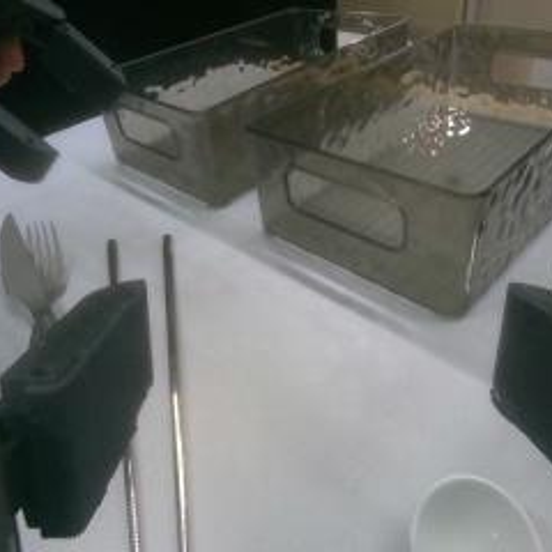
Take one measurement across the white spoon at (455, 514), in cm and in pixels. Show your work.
Physical size ≈ 3.7 cm
Opposite edges: (415, 514), (527, 514)
Apparent size = 527 − 415 = 112 px
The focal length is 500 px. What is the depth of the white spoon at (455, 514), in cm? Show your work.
Depth = focal length × physical size ÷ apparent size = 500 × 3.7 ÷ 112 = 16.5 cm
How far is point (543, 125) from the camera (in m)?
0.423
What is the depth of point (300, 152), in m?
0.276
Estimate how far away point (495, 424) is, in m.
0.216
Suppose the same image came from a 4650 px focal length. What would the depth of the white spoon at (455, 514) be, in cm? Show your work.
Depth = focal length × physical size ÷ apparent size = 4650 × 3.7 ÷ 112 = 153.6 cm
